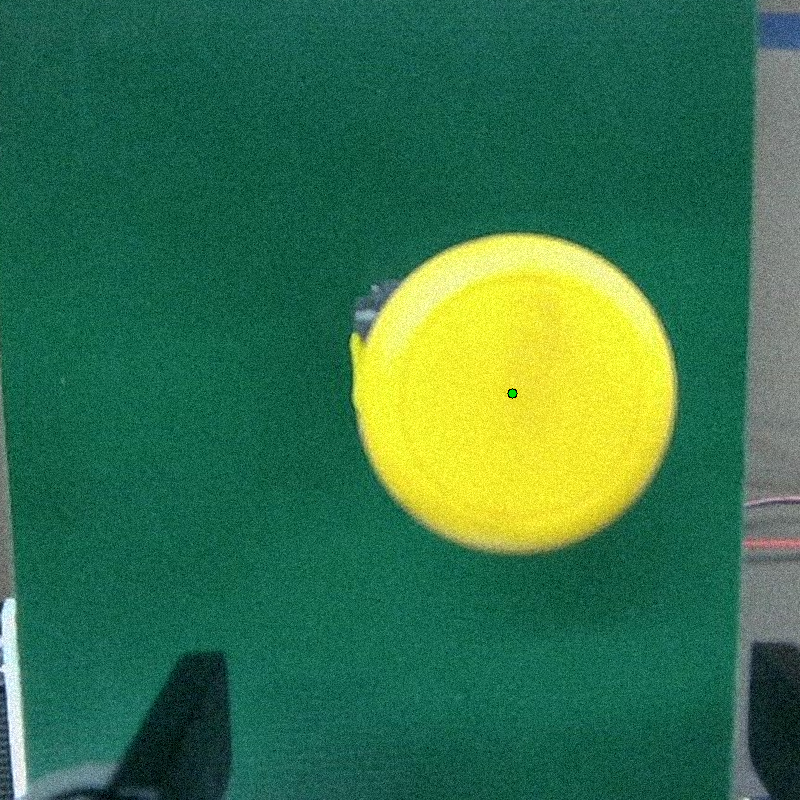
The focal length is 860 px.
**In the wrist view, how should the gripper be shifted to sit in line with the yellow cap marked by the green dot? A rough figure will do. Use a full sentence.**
In the plane at right angles to the fingers, the tool must move to align with the yellow cap marked by the green dot by 0 cm right and 5 cm up.

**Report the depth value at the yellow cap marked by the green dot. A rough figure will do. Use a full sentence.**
The distance between the lens and the yellow cap marked by the green dot is 14 cm.

